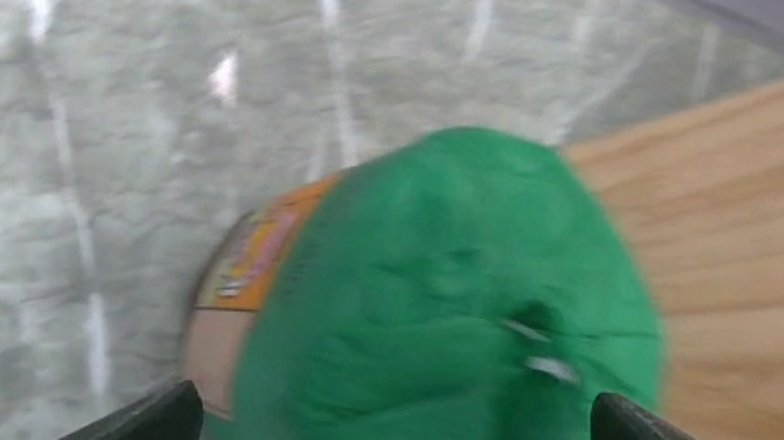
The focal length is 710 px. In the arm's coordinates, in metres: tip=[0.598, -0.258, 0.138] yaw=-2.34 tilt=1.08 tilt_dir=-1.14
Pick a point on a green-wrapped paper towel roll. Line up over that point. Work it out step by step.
Green-wrapped paper towel roll: pixel (451, 290)
Spot straight below the gripper: (391, 405)
Offset right in the image ≈ 0.009 m
Offset up in the image ≈ 0.024 m
Image right, in the arm's axes = (cos(yaw), sin(yaw)) = (cos(-2.34), sin(-2.34)) = (-0.696, -0.718)
Image up, in the arm's axes = (-sin(yaw), cos(yaw)) = (0.718, -0.696)
Move = offset right × image right + offset up × image up = 0.009 × (-0.696, -0.718) + 0.024 × (0.718, -0.696) = (0.011, -0.023) m
New position = tip + move = (0.598, -0.258) + (0.011, -0.023) = (0.609, -0.281) m
Length of the move = √(0.011² + (-0.023)²) = 0.025 m
Lined up before moving (within 0.02 m)? 0.025 ≥ 0.02, so no
